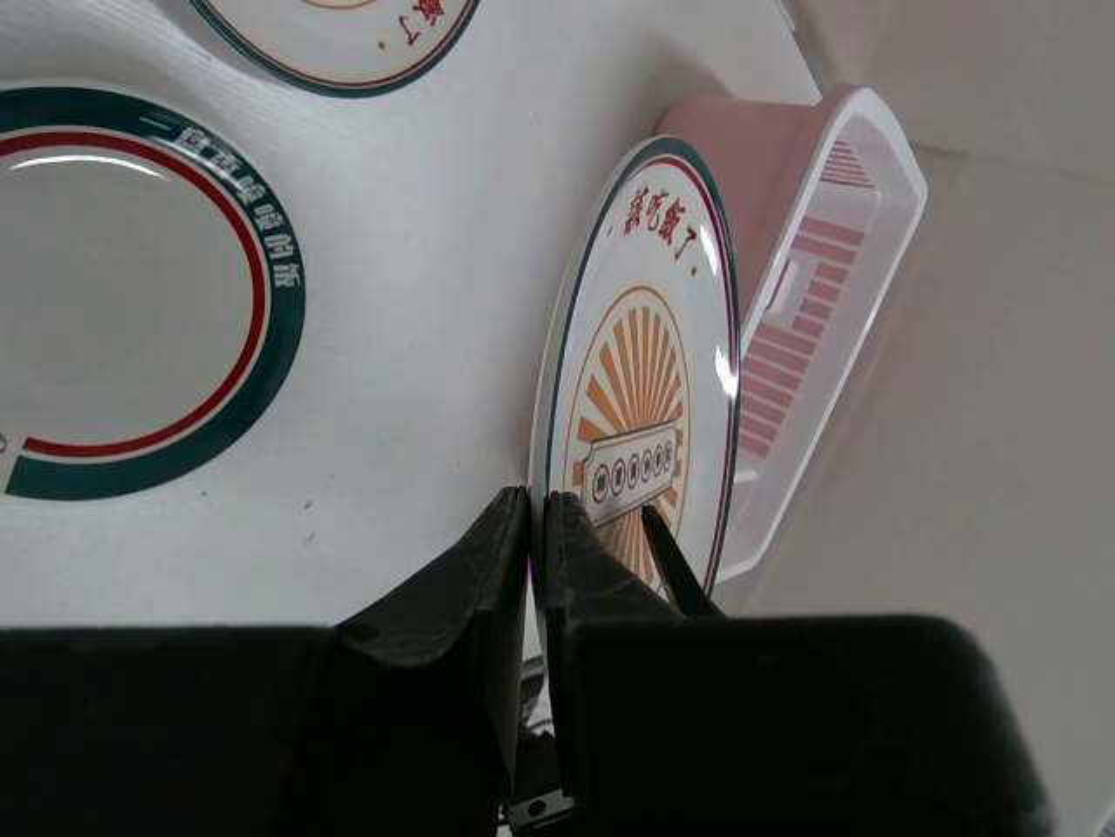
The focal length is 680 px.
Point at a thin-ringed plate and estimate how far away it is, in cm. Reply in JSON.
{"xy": [152, 304], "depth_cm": 30.4}
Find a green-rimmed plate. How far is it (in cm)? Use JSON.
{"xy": [335, 47], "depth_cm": 31.8}
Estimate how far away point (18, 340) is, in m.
0.272
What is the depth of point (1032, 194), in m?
0.745
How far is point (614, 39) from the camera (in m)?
0.463
